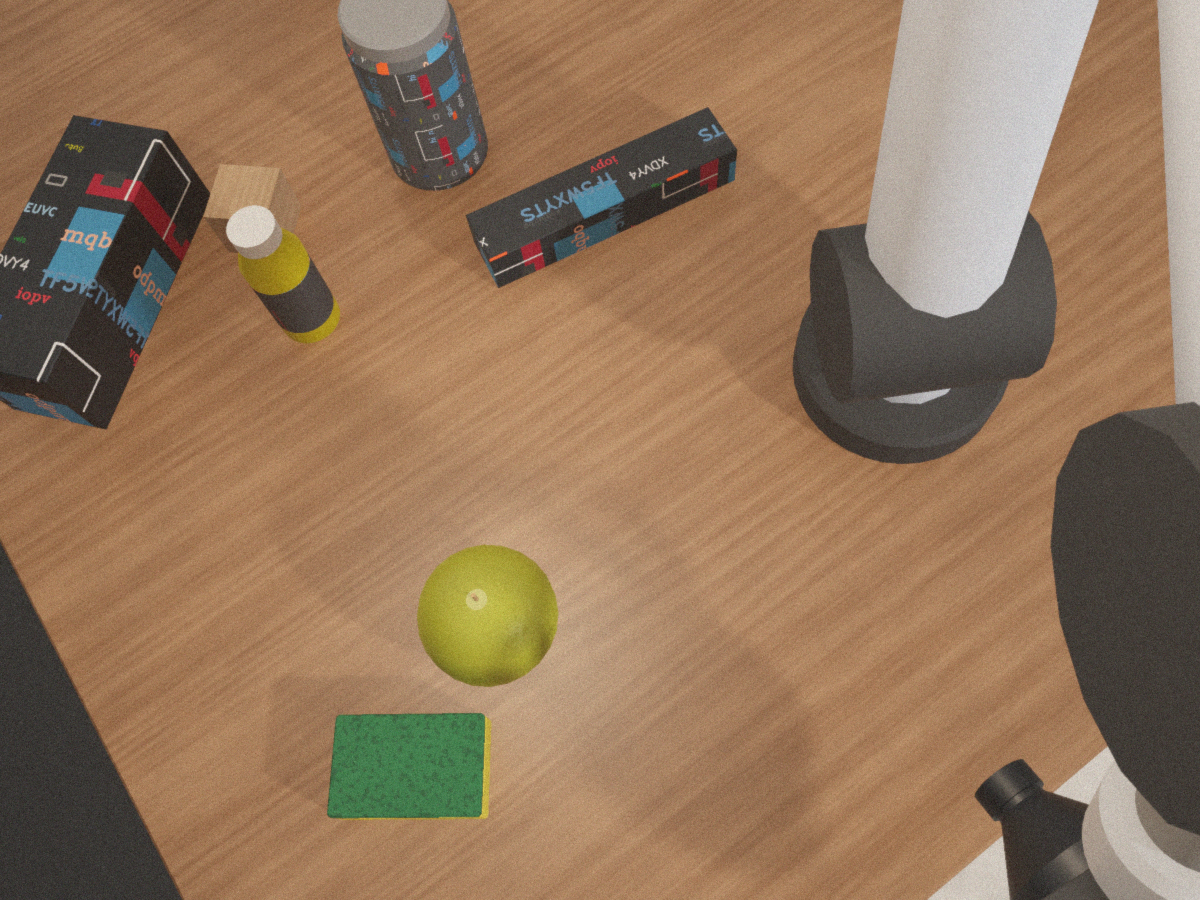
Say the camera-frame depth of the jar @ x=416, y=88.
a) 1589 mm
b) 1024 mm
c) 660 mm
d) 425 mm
c)

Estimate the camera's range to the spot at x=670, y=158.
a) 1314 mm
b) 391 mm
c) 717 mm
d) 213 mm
c)

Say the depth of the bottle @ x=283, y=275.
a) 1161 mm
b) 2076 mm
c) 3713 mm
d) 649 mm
d)

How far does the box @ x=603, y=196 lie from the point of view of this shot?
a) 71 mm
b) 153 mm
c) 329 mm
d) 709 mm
d)

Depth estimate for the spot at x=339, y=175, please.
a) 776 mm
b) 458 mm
a)

